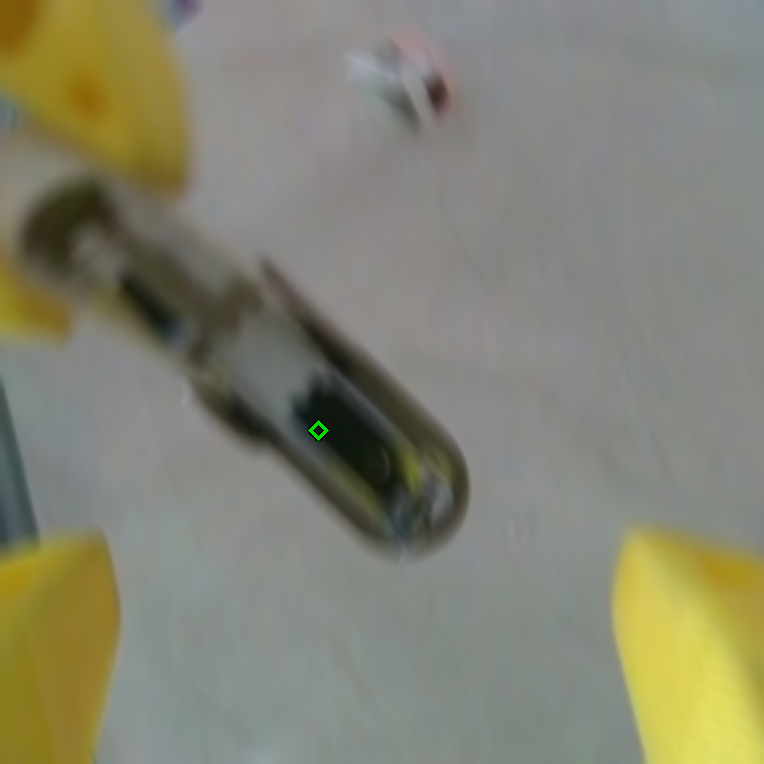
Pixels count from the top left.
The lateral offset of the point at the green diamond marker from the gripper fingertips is 0.7 centimetres to the left.
